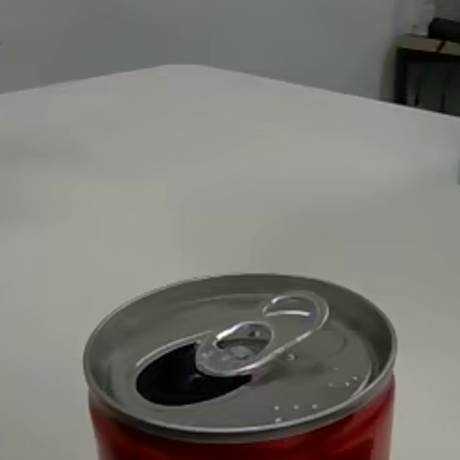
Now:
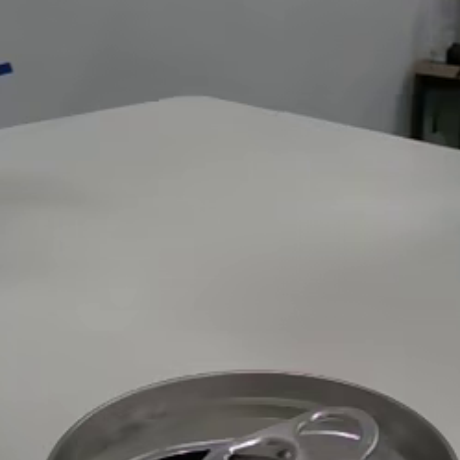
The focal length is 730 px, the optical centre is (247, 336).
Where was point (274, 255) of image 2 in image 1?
[256, 203]
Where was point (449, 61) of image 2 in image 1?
[431, 35]
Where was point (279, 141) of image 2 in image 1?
[262, 104]
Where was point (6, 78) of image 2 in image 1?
out of view
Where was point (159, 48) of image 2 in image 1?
[144, 20]
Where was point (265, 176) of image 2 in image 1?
[248, 135]
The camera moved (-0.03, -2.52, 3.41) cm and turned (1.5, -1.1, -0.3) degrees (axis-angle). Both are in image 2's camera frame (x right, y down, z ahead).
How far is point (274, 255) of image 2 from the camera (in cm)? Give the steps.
In image 1: (256, 203)
Lens distortion: small
With the camera's turn undone = (256, 203) rotated by (-1.5, 1.1, 0.3) degrees = (271, 223)
Shift in y = 223 - 255 = -32 px
Pixels from centre = 223 - 336 = -113 px
Depth = (focal length * move down - pixels from centre * move ahead) / shift = (730 * (-2.52) - (-113) * 3.41) / (-32) = (-1839.6 - (-385.33)) / (-32) = -1454.27 / (-32) = 45.4 cm
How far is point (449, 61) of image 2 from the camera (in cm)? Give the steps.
In image 1: (431, 35)
Lens distortion: small
With the camera's turn undone = (431, 35) rotated by (-1.5, 1.1, 0.3) degrees = (446, 57)
Shift in y = 57 - 61 = -4 px, too small to triangulate
Depth by eye ≈ 184.2 cm
